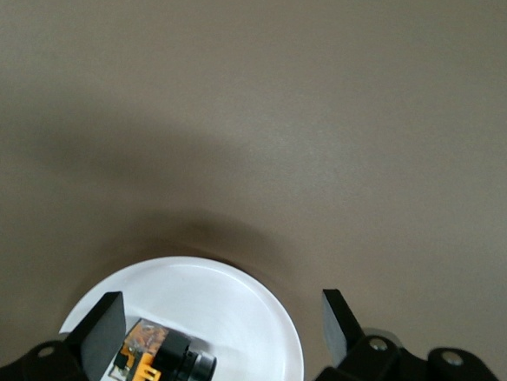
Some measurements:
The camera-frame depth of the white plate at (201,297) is 254 mm.
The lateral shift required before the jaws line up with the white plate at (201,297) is 21 mm left.
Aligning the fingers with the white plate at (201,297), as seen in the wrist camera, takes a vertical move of 45 mm down.
